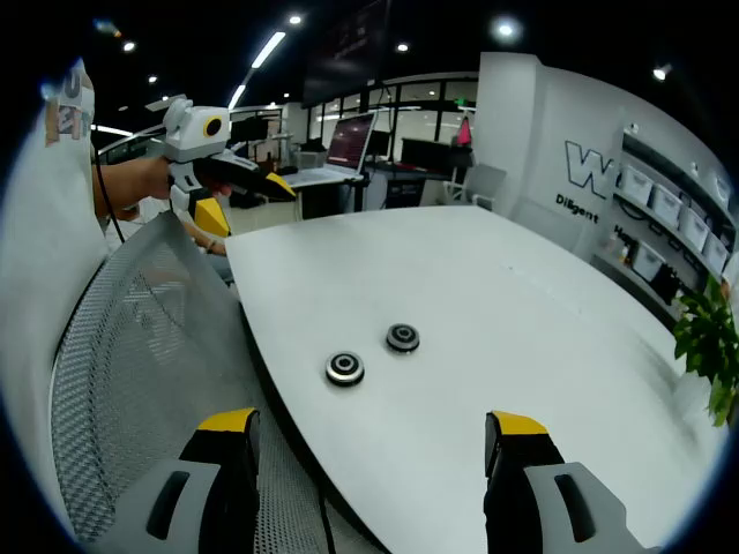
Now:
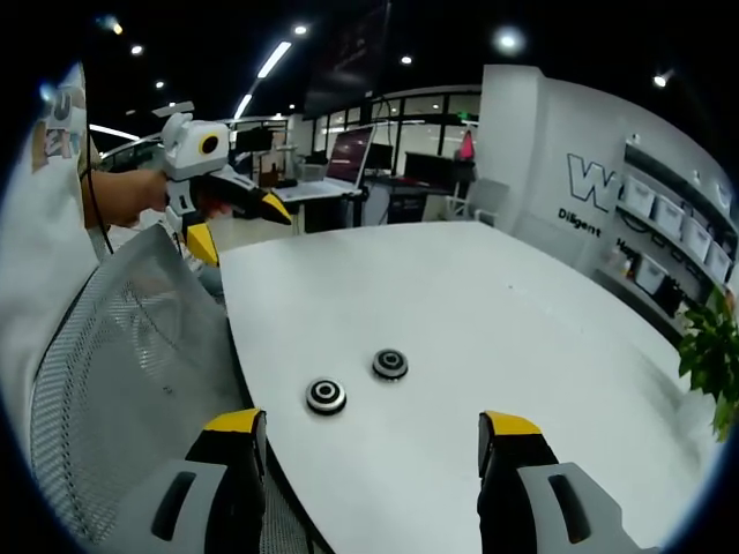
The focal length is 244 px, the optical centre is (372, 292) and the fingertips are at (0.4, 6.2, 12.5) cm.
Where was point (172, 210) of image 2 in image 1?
[179, 188]
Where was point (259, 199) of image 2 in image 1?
[263, 177]
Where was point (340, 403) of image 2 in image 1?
[358, 376]
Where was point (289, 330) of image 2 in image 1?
[301, 309]
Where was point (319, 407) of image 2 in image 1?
[338, 380]
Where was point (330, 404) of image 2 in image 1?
[349, 376]
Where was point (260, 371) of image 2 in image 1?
[276, 348]
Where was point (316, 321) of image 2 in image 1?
[328, 299]
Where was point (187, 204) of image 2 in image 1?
[193, 182]
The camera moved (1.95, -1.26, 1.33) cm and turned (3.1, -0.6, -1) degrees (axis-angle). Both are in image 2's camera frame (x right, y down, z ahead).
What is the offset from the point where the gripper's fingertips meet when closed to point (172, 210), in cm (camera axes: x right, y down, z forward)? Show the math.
Match in image 1: (179, 188)
Lens distortion: too large to triangulate
Estimated depth ~ 17.4 cm
Right of the camera ~ -20.1 cm
Down from the camera ~ -8.3 cm
Offset = (right, down, depth) - fingertips = (-20.1, -8.3, 17.4) - (0.4, 6.2, 12.5) = (-20.5, -14.5, 4.9) cm
Between the fingers? no
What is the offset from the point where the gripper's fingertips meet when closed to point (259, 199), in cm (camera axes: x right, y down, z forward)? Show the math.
Match in image 1: (263, 177)
Lens distortion: too large to triangulate
Estimated depth ~ 24.0 cm
Right of the camera ~ -12.8 cm
Down from the camera ~ -10.5 cm
Offset = (right, down, depth) - fingertips = (-12.8, -10.5, 24.0) - (0.4, 6.2, 12.5) = (-13.2, -16.7, 11.5) cm
Between the fingers? no
